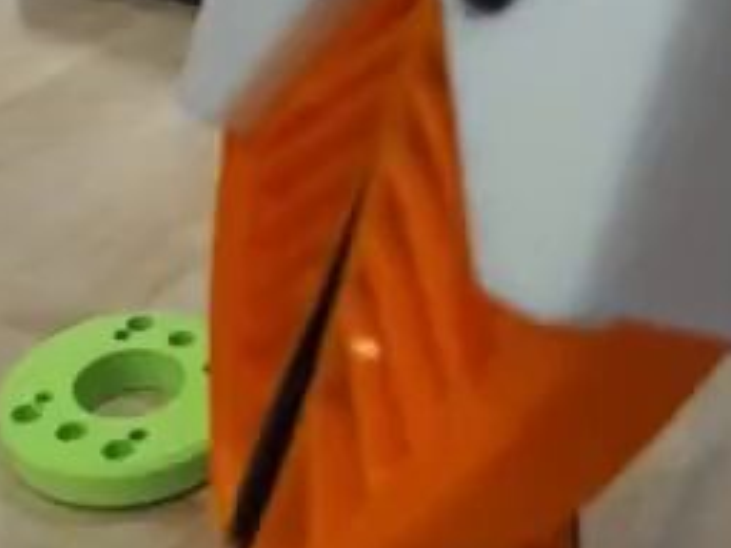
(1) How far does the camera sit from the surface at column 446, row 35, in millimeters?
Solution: 109 mm.
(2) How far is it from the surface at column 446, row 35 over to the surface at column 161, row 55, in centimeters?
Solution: 59.0 cm.
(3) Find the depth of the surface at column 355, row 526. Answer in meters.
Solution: 0.119 m.
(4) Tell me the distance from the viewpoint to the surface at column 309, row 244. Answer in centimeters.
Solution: 15.2 cm.
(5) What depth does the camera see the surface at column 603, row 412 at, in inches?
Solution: 4.2 in.
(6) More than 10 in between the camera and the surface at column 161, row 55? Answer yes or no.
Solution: Yes.
